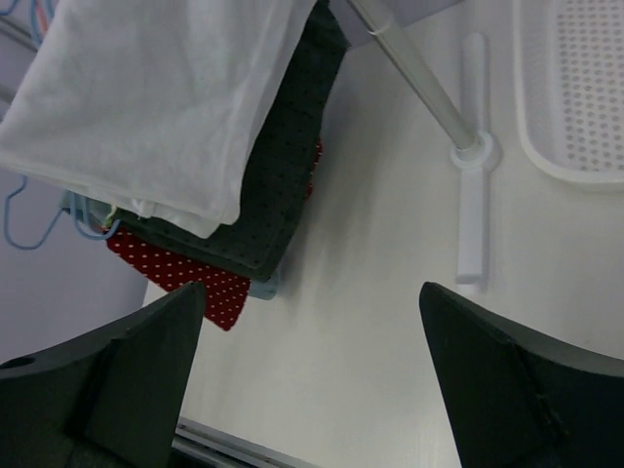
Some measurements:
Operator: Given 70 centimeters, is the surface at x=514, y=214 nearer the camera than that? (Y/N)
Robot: Y
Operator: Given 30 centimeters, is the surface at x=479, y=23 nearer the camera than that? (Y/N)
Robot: N
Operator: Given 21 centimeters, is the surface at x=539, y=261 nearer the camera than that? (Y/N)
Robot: N
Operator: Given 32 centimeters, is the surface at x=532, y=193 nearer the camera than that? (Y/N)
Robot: N
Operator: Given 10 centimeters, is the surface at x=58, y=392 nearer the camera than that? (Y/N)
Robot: Y
